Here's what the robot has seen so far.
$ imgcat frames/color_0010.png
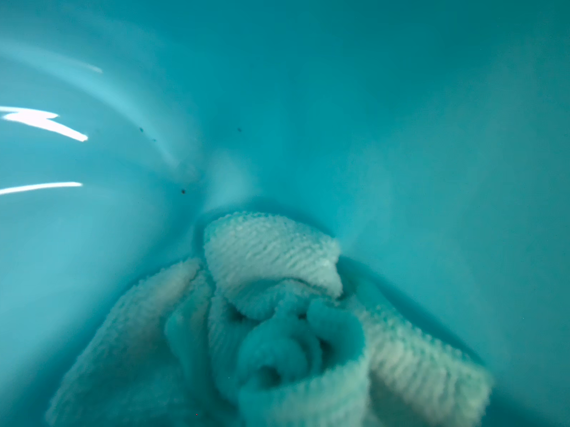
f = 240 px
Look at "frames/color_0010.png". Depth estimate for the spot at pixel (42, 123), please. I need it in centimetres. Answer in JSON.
{"value_cm": 6.8}
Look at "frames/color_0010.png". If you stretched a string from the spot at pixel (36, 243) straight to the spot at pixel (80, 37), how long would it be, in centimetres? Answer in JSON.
{"value_cm": 5.7}
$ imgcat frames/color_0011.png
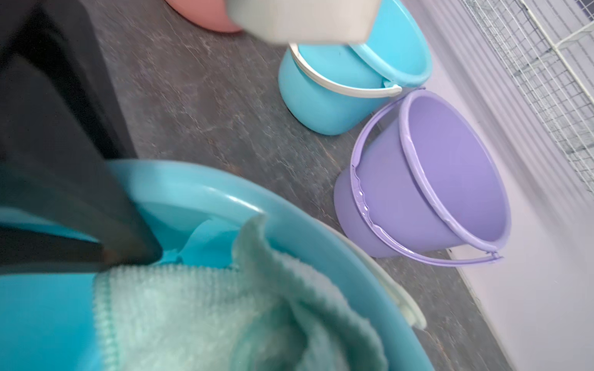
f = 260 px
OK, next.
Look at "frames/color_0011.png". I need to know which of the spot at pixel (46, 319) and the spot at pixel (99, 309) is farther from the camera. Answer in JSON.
{"value": "spot at pixel (46, 319)"}
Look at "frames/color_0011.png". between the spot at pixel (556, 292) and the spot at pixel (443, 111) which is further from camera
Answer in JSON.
{"value": "spot at pixel (556, 292)"}
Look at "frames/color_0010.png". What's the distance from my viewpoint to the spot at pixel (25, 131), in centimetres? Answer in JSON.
{"value_cm": 6.7}
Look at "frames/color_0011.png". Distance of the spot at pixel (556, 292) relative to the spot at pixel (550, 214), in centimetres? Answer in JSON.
{"value_cm": 14.5}
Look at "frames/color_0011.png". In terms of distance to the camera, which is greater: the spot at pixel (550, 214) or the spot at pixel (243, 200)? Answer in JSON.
{"value": "spot at pixel (550, 214)"}
